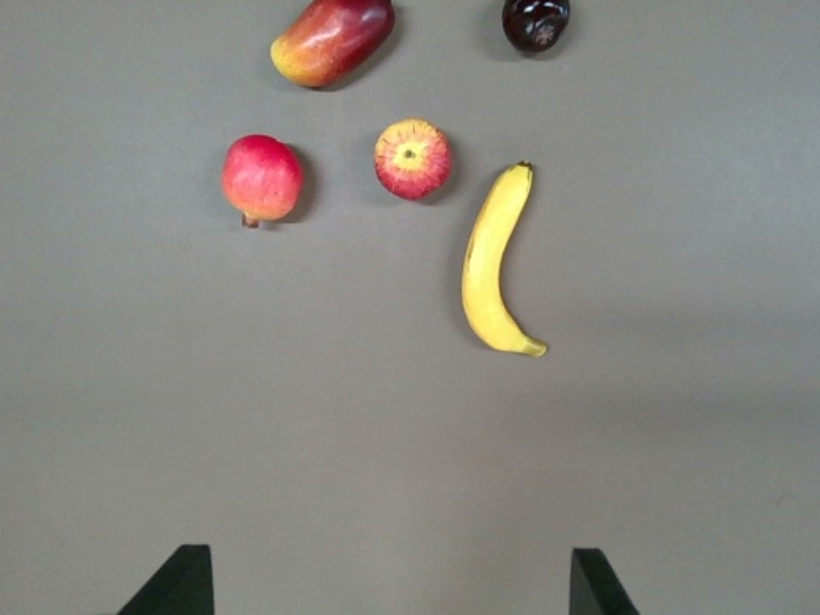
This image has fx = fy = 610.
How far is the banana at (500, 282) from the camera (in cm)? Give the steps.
Real size ≈ 16.5 cm
Opposite edges: (493, 183), (506, 351)
Size in the image = √((506 - 493)² + (351 - 183)²) = 169 px
Depth = focal length · real size / size in the image = 610 · 16.5 / 169 = 59.6 cm
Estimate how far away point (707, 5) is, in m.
0.57
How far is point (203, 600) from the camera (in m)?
0.15
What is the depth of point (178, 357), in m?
0.67
